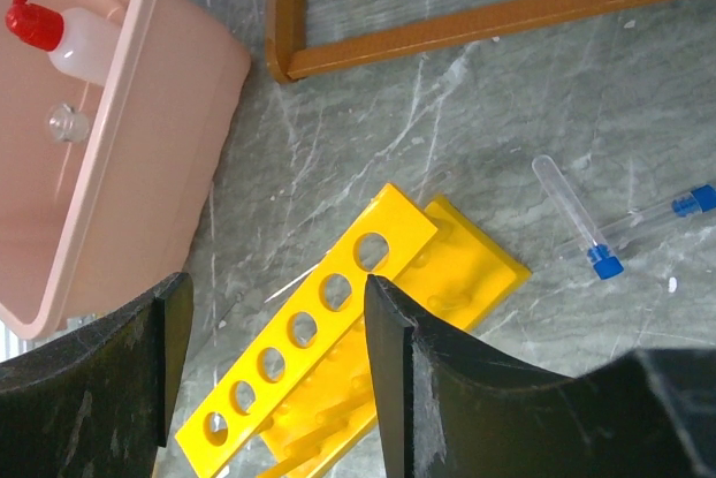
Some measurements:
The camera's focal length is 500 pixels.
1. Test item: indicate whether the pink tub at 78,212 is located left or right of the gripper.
left
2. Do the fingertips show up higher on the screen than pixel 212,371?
yes
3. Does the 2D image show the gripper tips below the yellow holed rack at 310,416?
no
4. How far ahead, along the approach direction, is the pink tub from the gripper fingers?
14.0 centimeters
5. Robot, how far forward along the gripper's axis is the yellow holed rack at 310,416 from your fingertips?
4.9 centimeters
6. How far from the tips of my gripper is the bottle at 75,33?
37.0 centimeters
